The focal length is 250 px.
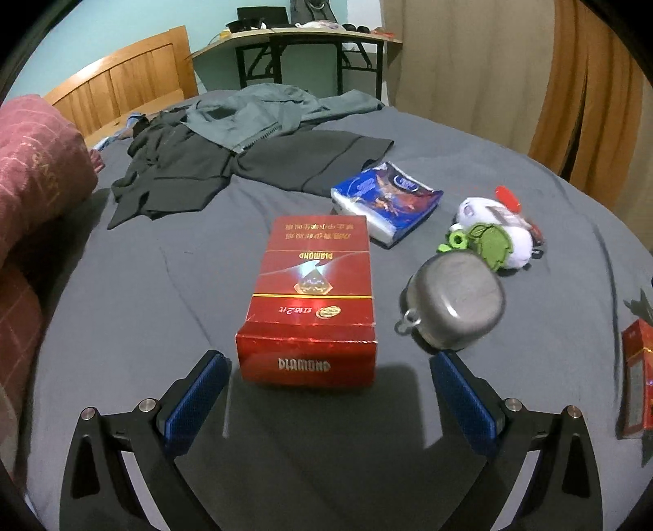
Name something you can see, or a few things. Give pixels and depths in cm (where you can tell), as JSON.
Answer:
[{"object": "red box", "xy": [312, 302], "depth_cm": 10.7}, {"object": "steel bowl", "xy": [453, 302]}]

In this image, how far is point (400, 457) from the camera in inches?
3.22

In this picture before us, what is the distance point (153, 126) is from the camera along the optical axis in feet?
0.883

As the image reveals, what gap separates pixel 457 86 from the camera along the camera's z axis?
1.142 metres

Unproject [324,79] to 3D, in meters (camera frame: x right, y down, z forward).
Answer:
(-0.032, -1.562, 1.507)

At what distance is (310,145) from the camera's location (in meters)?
0.221

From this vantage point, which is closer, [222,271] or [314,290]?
[314,290]

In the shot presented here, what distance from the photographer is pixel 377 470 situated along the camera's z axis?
0.258ft

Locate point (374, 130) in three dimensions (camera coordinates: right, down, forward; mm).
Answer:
(61, -197, 286)

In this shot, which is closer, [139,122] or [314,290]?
[314,290]

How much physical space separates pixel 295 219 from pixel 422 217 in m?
0.080

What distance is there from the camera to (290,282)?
0.115 metres

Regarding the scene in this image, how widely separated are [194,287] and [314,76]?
201.0 centimetres

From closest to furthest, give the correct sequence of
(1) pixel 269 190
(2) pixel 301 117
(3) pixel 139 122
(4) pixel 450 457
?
(4) pixel 450 457
(1) pixel 269 190
(2) pixel 301 117
(3) pixel 139 122

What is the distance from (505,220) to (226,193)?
221 mm

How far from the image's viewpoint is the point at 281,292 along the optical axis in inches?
4.36

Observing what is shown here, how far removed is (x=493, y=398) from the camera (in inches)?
2.60

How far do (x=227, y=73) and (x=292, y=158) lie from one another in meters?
1.485
